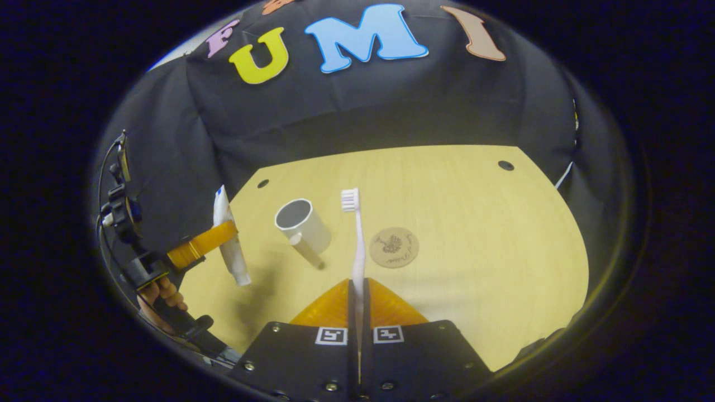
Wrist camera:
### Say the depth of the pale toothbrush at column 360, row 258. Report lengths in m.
0.152

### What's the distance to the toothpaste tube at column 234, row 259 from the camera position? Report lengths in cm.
20.5

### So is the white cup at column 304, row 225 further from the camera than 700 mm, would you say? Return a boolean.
false

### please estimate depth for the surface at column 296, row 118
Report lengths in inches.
23.4

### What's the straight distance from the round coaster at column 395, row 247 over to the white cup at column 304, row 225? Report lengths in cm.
16.5

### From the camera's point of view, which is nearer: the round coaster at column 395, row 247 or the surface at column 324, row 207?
round coaster at column 395, row 247

